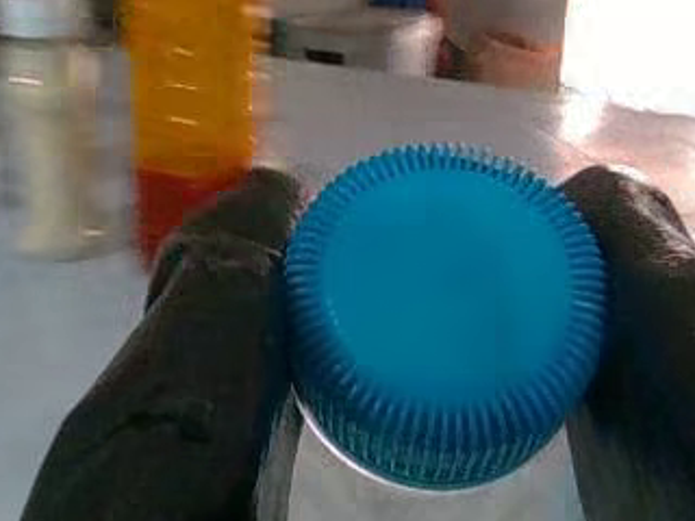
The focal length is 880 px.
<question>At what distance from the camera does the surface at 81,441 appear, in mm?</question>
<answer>63</answer>
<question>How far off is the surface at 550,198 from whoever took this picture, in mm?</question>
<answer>82</answer>
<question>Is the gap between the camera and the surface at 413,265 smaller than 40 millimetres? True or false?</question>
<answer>False</answer>
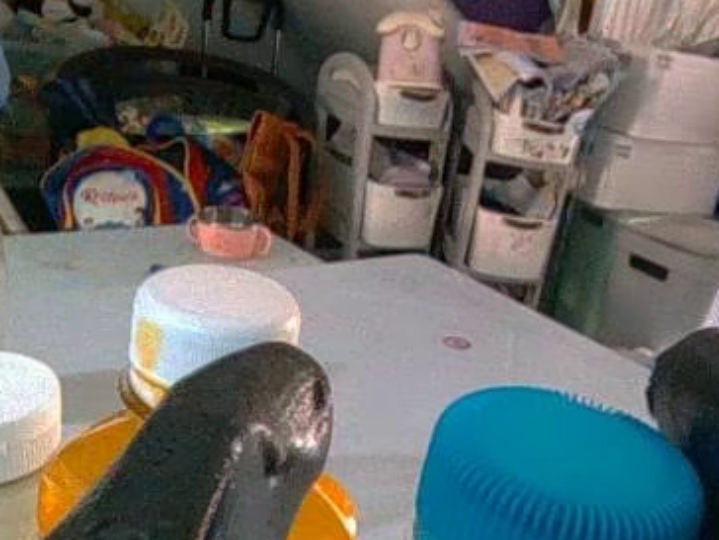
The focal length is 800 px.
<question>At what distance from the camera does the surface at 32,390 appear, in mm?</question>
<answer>216</answer>
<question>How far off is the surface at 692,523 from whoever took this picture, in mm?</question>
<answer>75</answer>
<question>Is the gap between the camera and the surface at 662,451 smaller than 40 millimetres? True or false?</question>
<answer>False</answer>
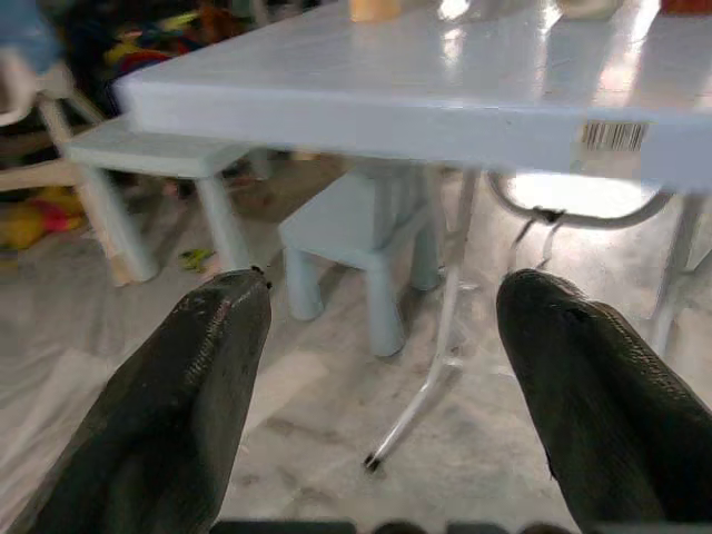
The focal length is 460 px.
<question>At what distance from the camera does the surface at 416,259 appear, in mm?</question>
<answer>1170</answer>
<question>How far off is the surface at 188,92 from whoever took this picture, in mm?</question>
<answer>352</answer>
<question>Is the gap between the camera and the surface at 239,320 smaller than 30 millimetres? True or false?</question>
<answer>False</answer>
